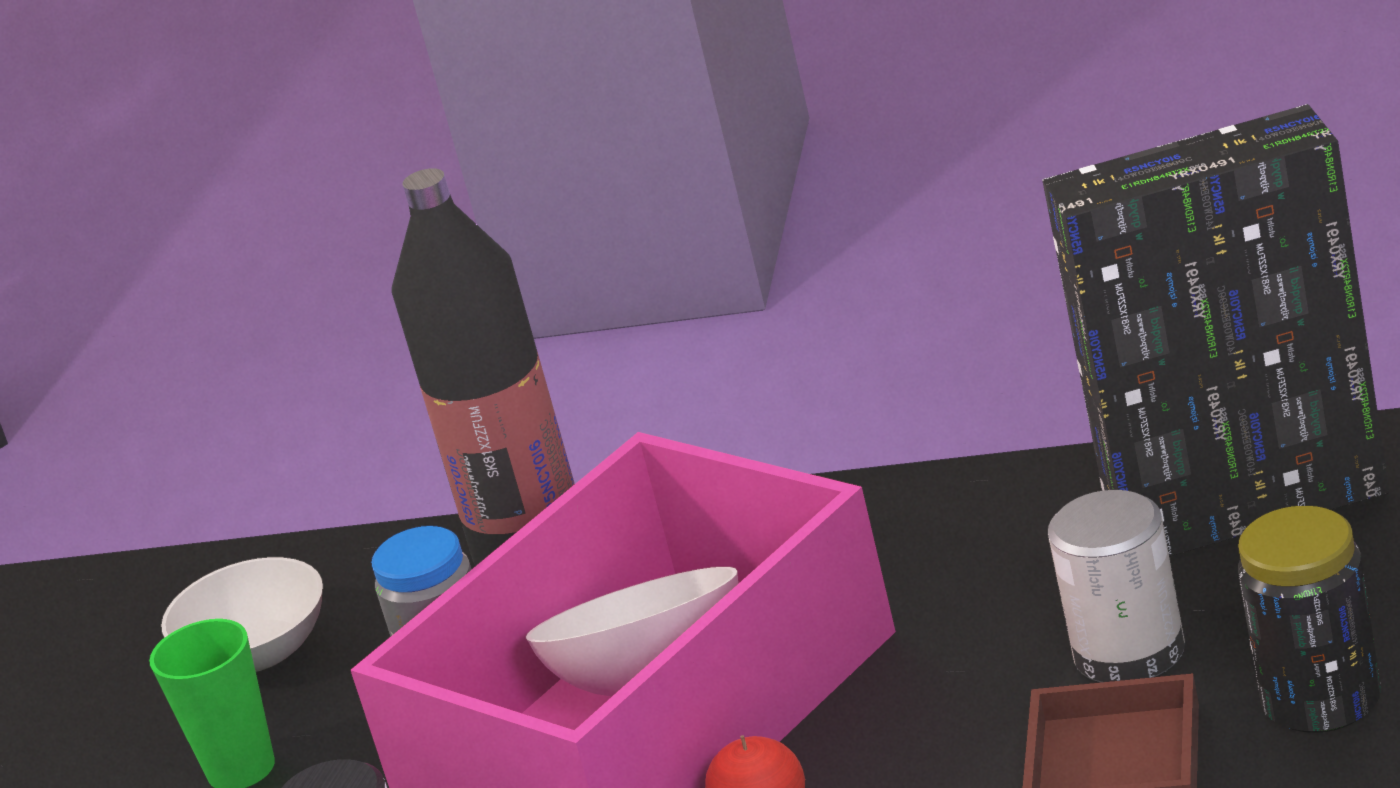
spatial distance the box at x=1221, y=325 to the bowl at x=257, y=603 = 0.75 m
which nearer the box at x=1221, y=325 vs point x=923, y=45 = the box at x=1221, y=325
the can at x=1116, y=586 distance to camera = 2.31 m
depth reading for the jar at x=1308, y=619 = 2.21 m
